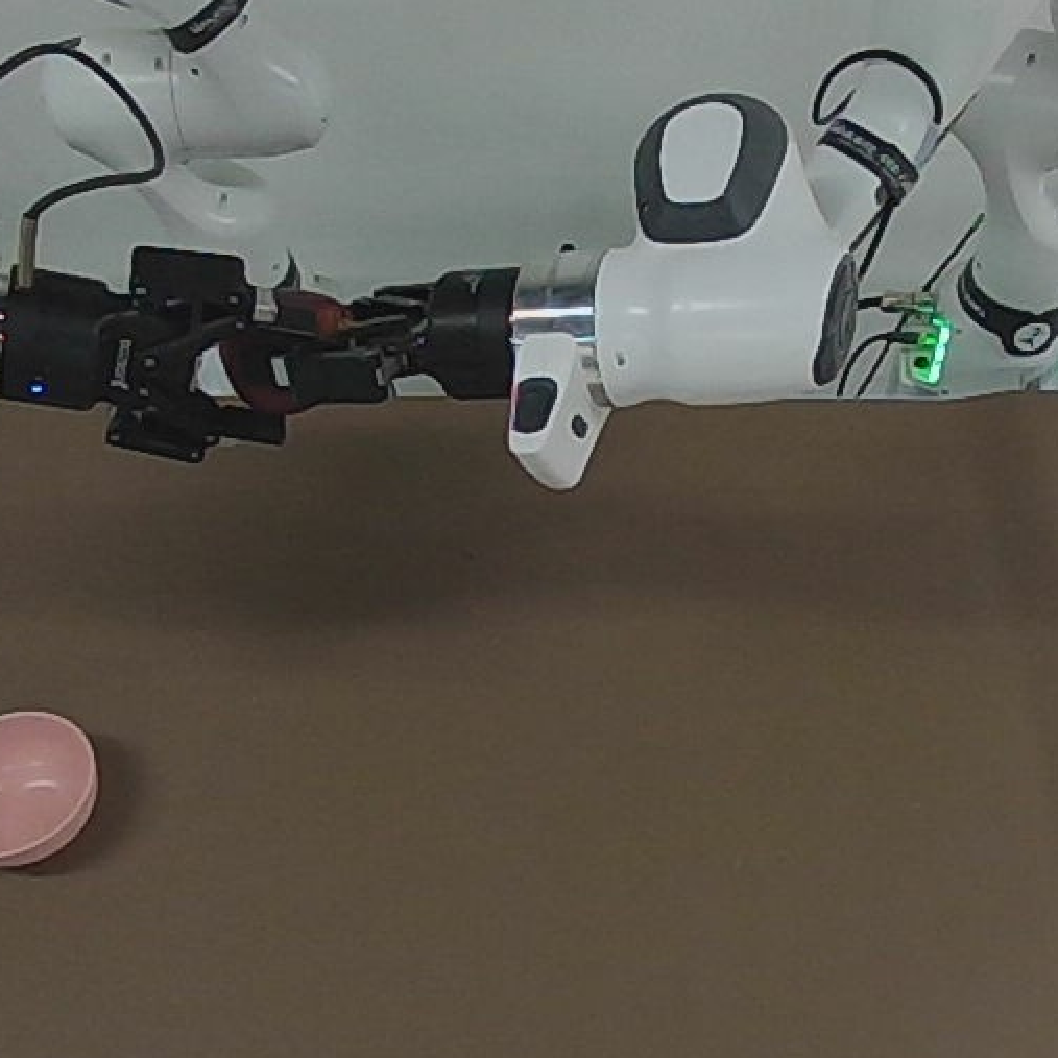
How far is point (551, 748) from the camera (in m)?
1.012
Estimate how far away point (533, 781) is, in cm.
99.4
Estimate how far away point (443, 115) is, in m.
1.690
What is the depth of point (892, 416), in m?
1.244
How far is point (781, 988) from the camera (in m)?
0.901
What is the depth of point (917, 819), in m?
0.981
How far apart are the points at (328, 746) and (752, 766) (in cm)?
33.5
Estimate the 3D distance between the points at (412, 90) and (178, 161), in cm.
59.6
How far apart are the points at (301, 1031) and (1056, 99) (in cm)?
98.4
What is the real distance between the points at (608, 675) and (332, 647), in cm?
23.1
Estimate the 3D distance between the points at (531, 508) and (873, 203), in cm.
45.7
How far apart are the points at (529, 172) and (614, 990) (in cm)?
124.6
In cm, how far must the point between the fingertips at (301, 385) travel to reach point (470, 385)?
11.8
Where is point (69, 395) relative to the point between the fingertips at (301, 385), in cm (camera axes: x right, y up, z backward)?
-11.0, -2.0, 7.2
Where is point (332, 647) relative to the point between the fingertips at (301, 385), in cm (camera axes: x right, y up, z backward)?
-4.4, -16.3, -29.6
